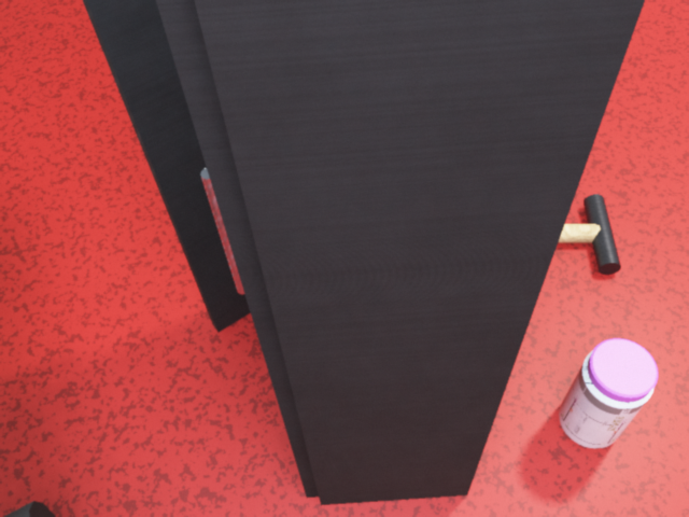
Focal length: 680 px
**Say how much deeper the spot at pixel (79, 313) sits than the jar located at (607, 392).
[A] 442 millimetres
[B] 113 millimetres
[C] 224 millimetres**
C

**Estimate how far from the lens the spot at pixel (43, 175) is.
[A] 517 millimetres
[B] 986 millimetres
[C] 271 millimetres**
B

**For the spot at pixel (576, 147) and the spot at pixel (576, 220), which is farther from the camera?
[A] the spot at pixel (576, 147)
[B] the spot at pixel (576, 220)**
B

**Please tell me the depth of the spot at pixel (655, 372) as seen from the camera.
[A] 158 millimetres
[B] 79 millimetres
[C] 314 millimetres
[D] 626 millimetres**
D

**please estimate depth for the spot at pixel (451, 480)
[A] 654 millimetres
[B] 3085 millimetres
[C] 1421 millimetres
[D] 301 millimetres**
A

